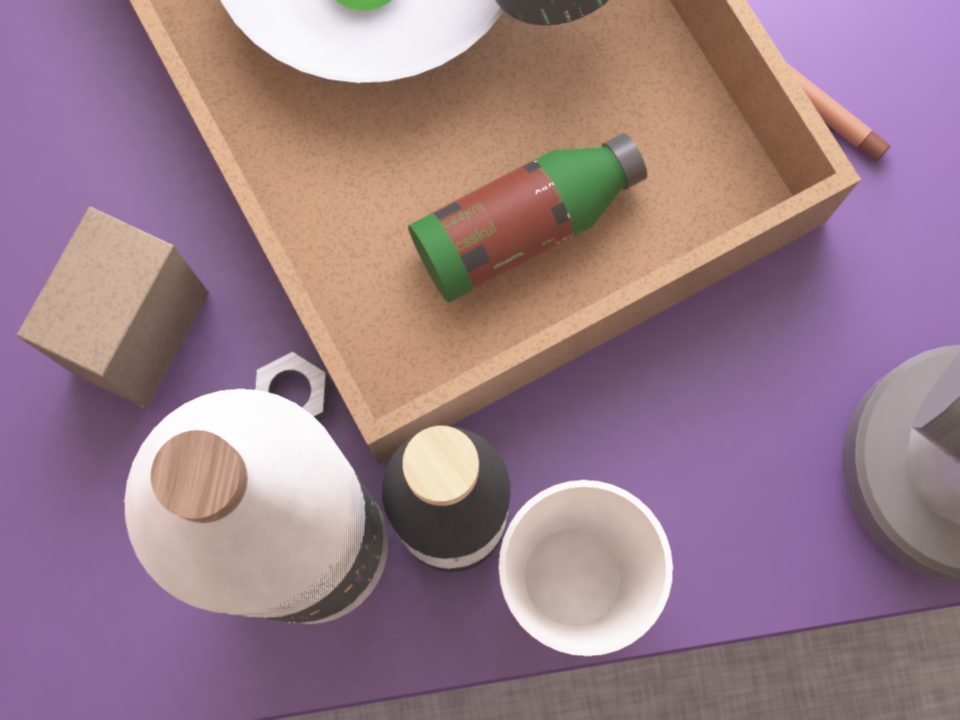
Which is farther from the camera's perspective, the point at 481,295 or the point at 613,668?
the point at 613,668

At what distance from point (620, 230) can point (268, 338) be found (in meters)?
0.22

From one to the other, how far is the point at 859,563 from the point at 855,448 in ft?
0.22

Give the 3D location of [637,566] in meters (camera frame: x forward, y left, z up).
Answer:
(0.705, -0.083, -0.109)

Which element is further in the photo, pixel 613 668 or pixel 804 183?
pixel 613 668

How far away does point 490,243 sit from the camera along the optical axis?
73.6 centimetres

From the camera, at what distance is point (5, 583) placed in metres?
0.75

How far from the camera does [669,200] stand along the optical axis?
79.1cm

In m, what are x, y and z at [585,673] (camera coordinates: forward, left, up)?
(1.389, -0.110, -0.327)

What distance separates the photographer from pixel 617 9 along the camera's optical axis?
0.82 metres

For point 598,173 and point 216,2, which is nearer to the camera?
point 598,173

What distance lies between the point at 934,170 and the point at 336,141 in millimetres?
359

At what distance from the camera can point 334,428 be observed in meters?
0.76

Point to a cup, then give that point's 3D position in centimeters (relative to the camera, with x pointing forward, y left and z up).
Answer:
[585, 567], at (74.4, -5.9, -11.6)

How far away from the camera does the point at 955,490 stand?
675 millimetres

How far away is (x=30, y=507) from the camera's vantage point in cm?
75.5

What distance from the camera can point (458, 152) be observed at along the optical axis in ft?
2.61

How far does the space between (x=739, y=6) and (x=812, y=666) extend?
0.86 meters
